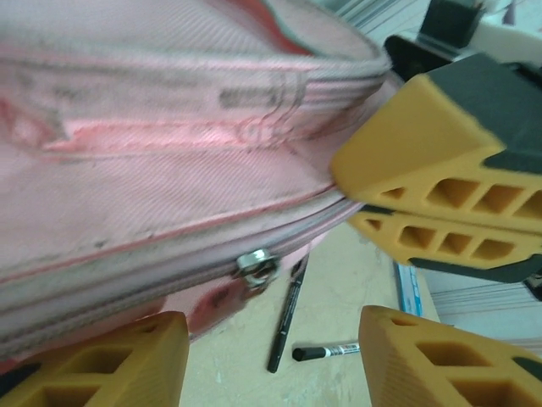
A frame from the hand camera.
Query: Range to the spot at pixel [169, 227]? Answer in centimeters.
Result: 6.7 centimeters
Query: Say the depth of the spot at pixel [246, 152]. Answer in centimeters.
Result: 8.9 centimeters
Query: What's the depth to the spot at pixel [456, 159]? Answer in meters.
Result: 0.078 meters
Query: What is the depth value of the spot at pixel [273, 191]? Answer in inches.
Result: 3.3 inches
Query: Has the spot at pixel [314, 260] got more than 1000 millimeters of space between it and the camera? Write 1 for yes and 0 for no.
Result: 0
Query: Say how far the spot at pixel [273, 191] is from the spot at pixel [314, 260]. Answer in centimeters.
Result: 32.8 centimeters
